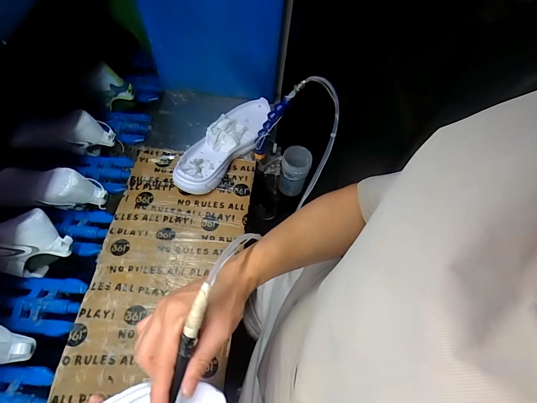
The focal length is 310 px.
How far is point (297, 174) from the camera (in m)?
0.766
